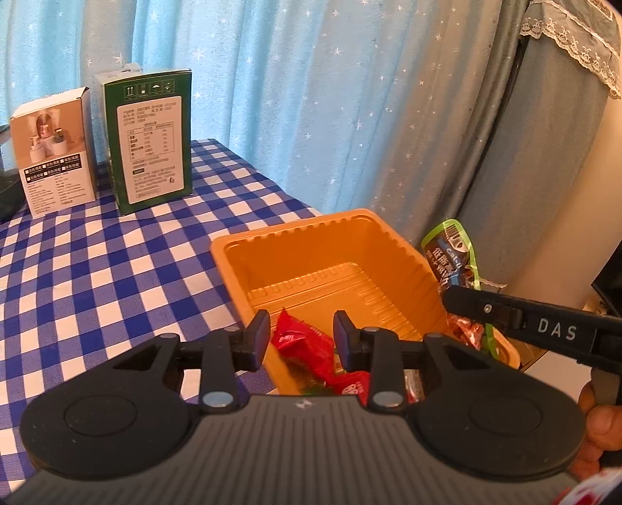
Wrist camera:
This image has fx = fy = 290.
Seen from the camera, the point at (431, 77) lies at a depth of 85.1 centimetres.
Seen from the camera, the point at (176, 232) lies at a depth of 37.5 centimetres.
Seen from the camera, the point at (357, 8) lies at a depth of 57.8 centimetres.
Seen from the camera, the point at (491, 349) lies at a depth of 15.8 centimetres.
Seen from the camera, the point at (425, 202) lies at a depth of 111.6 centimetres.
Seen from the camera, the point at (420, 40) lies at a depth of 73.3 centimetres.
